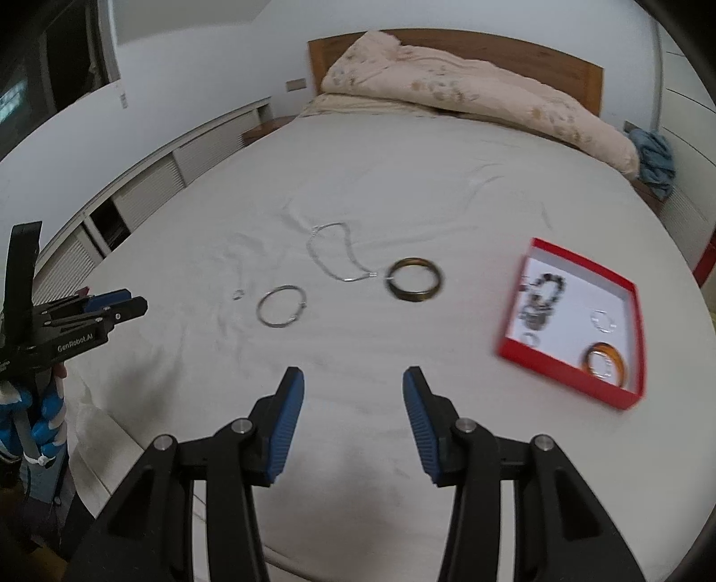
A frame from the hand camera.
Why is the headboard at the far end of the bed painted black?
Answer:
It isn't black; the headboard is brown.
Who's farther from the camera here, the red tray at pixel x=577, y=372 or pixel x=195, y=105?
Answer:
Pixel x=195, y=105
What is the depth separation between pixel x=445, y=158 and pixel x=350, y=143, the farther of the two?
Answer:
5.6 inches
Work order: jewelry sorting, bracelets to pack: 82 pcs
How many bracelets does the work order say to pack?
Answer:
82 pcs
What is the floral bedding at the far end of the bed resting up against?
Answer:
The wooden headboard
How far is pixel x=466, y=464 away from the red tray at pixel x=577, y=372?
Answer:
9.5 inches
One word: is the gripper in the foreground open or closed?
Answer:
Open
